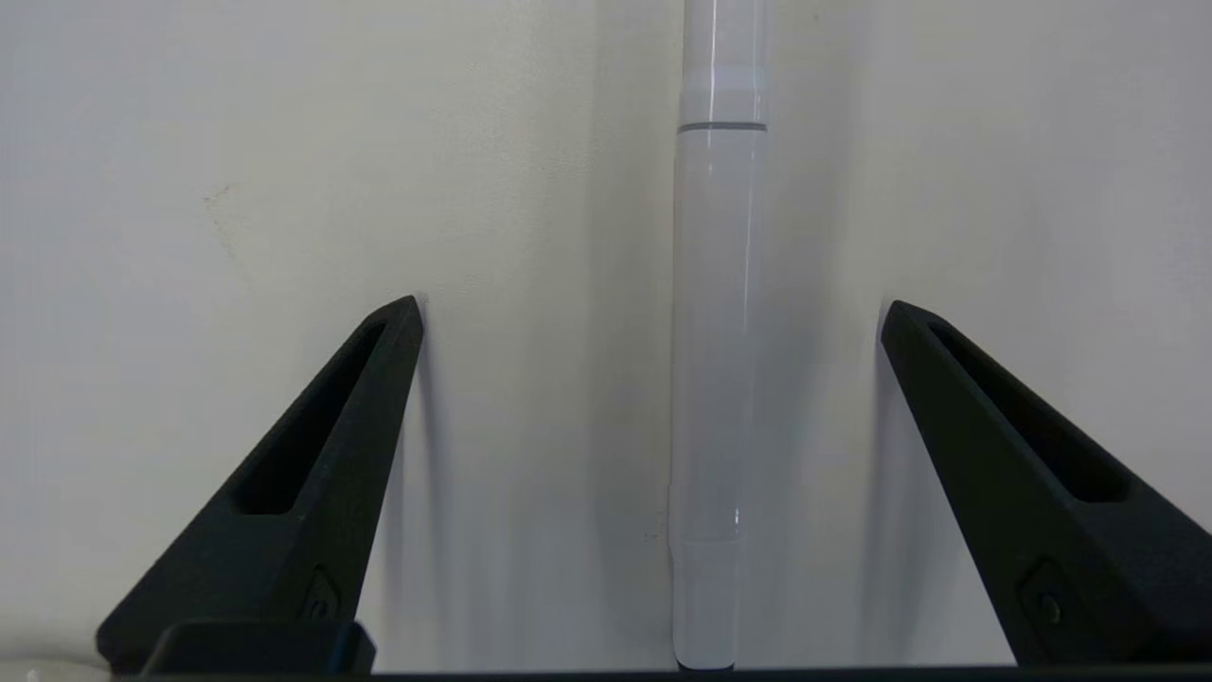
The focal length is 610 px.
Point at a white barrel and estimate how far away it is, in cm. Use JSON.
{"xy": [715, 379], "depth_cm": 12.3}
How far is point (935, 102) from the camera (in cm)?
12.3
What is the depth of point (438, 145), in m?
0.125
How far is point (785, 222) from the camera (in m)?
0.128
